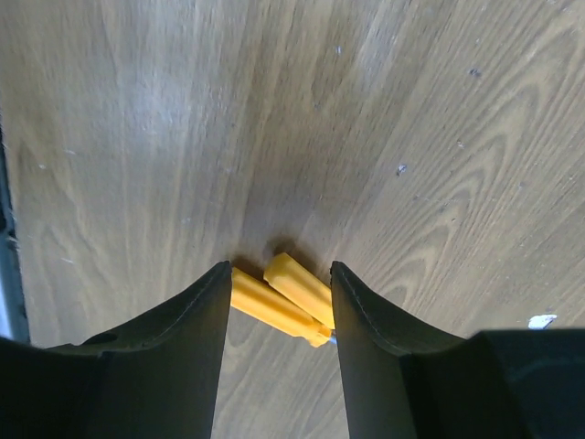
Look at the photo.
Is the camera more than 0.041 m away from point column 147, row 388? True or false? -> true
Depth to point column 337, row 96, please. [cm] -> 13.3 cm
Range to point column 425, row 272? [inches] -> 7.3 in
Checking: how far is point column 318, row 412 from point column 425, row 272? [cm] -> 15.1 cm
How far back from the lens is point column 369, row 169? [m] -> 0.151 m
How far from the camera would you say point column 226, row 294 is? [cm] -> 13.6 cm
